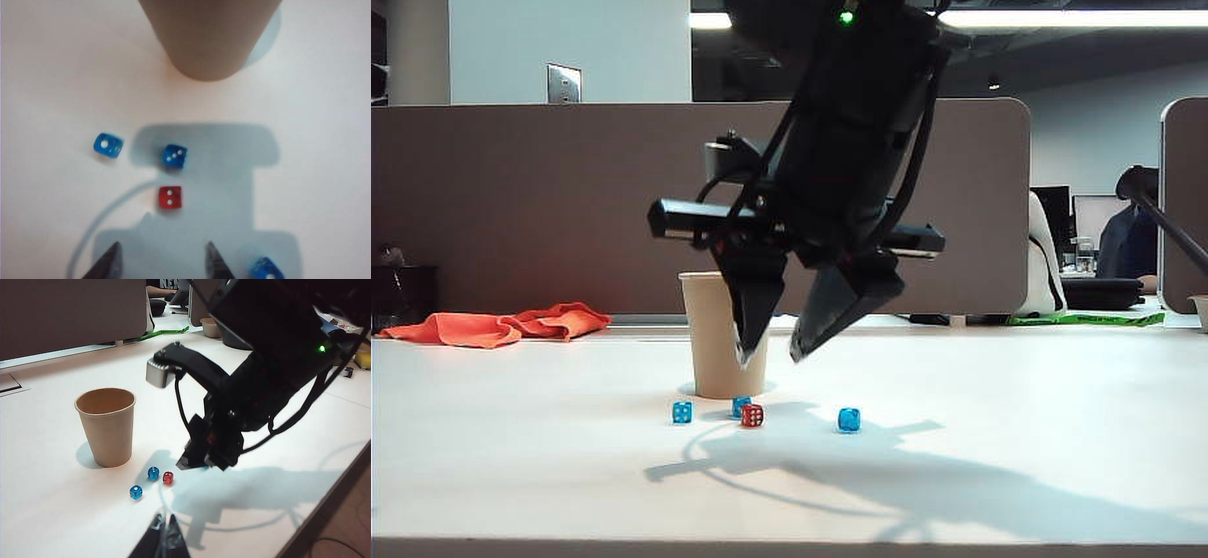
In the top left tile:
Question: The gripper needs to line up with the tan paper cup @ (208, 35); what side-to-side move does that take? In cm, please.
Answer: Right by 1.6 centimeters

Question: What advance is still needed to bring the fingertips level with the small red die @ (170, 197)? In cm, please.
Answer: 4.1 centimeters

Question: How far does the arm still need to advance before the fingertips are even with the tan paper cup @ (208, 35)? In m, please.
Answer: 0.048 meters

